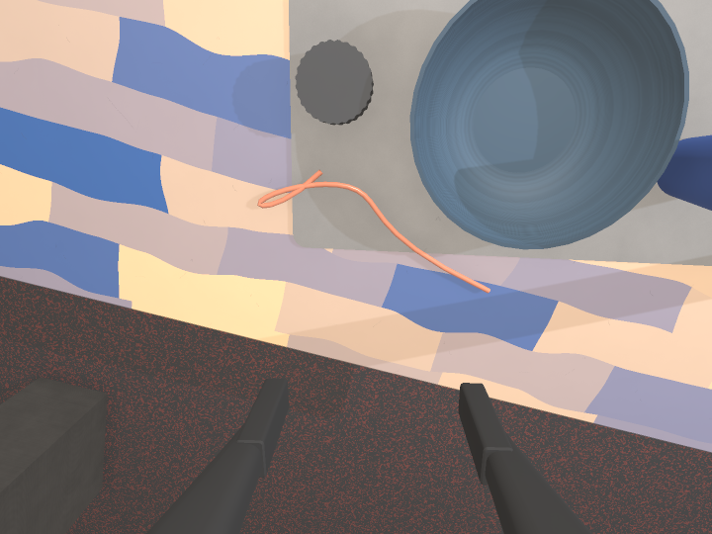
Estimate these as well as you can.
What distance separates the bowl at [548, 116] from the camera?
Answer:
325 millimetres
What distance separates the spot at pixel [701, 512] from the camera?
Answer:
1169 millimetres
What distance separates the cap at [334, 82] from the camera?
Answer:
305 millimetres
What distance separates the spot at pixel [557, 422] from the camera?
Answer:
1113 millimetres
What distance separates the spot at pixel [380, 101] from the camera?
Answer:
334 millimetres
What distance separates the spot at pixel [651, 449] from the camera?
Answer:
1118 millimetres
